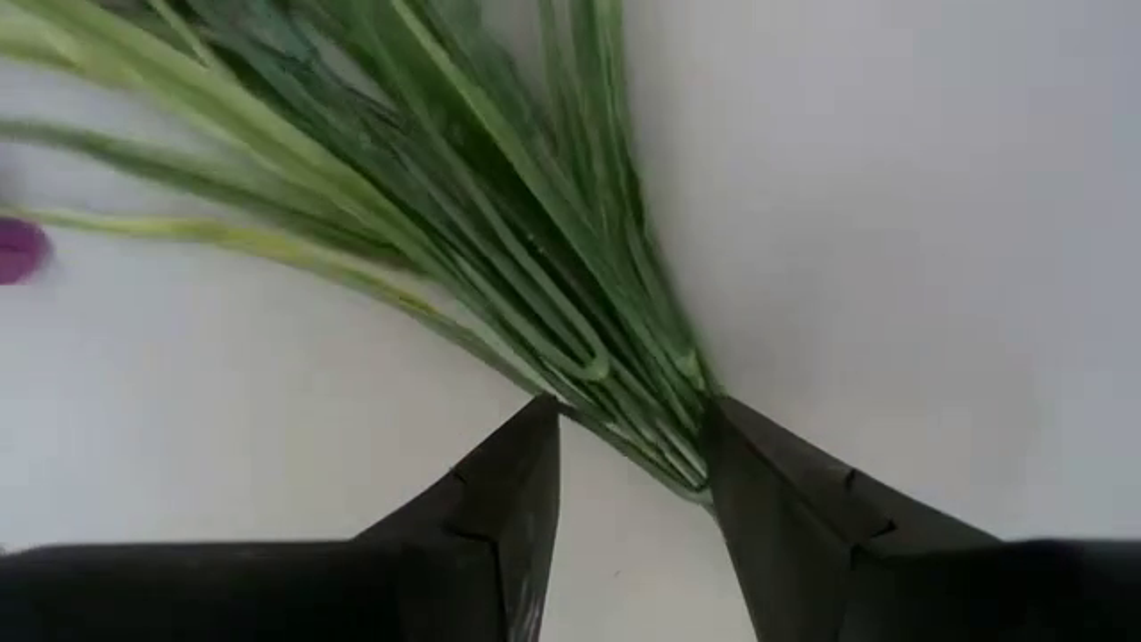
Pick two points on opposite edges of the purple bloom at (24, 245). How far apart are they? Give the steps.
True size ≈ 1.2 cm
Edge pixels: (24, 222), (24, 277)
Apparent size = 277 − 222 = 55 px
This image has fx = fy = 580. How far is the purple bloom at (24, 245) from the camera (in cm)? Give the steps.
Depth = focal length × true size / apparent size = 580 × 1.2 / 55 = 12.7 cm
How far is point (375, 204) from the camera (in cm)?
10.5
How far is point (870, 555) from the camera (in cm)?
5.5
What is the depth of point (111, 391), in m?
0.134
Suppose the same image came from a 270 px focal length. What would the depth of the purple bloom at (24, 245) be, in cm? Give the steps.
Depth = focal length × true size / apparent size = 270 × 1.2 / 55 = 5.9 cm
